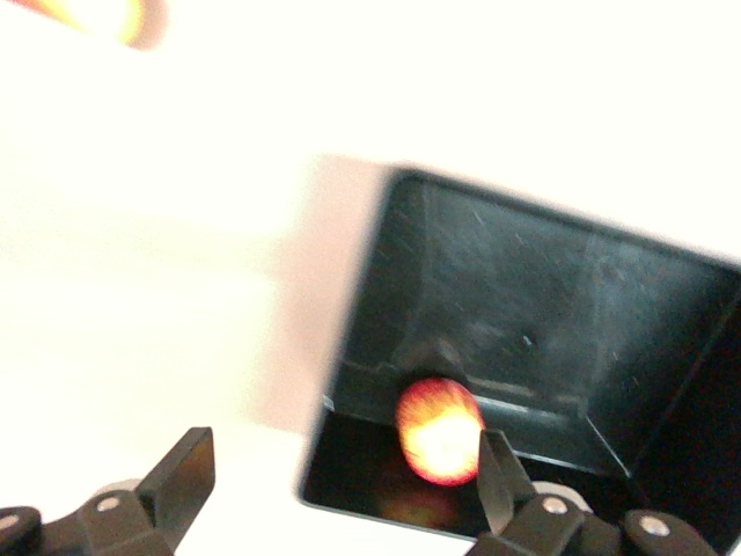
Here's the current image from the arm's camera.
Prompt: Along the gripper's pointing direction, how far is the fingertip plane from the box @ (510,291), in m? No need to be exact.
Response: 0.20

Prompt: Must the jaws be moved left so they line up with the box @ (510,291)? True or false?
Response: false

